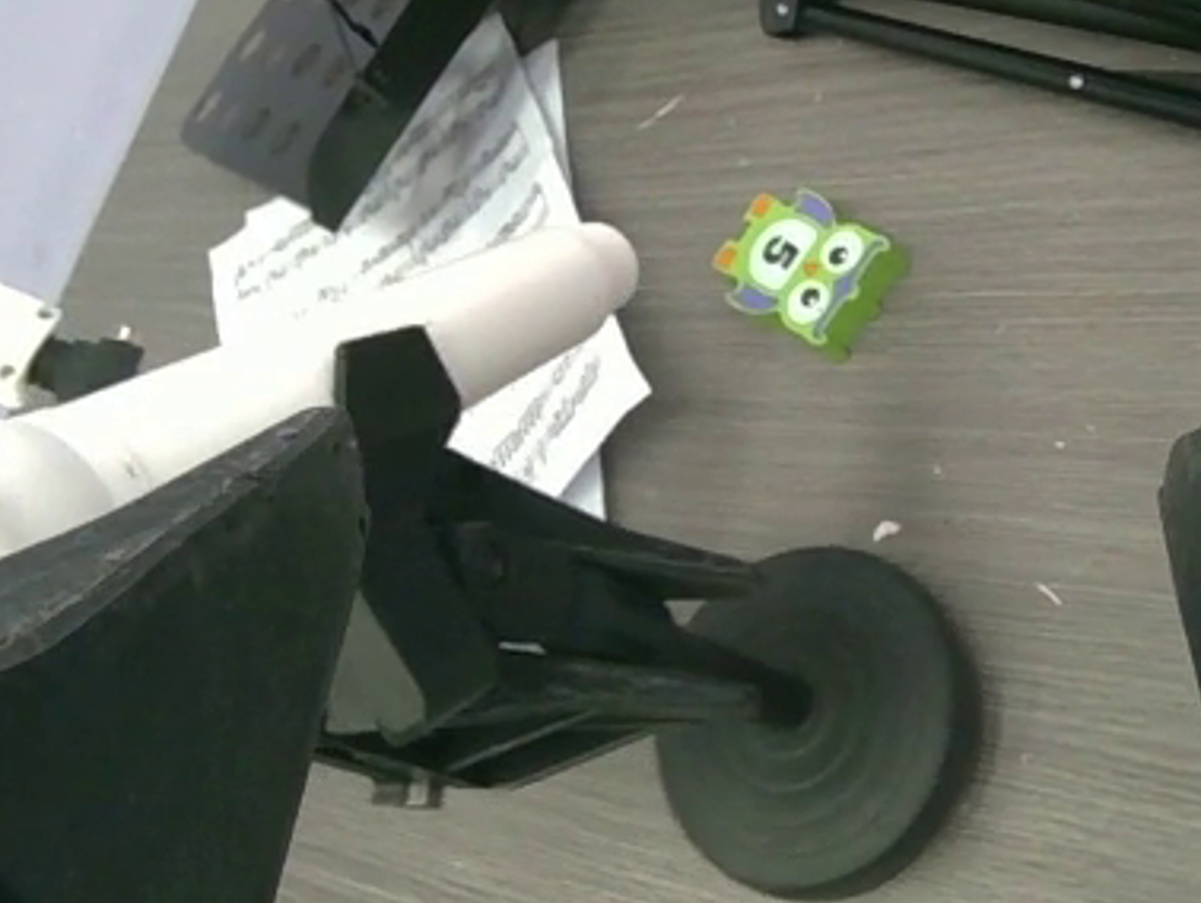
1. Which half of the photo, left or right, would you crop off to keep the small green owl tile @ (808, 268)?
Left
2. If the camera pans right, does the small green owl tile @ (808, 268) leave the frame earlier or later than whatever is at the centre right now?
Later
